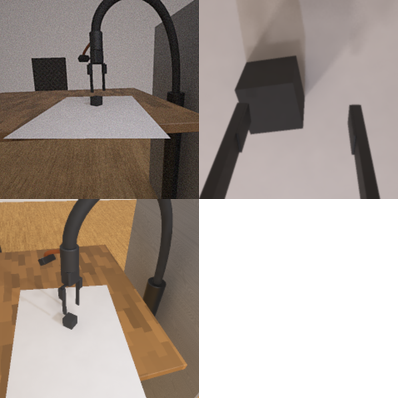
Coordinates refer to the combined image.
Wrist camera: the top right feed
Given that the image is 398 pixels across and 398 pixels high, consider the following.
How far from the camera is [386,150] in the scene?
0.908 ft

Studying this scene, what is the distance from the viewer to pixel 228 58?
0.229 metres

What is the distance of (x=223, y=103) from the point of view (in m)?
0.254

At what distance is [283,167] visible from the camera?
0.296 meters

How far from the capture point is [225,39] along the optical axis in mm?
219

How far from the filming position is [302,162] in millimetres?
291

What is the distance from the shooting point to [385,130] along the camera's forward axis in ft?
0.862
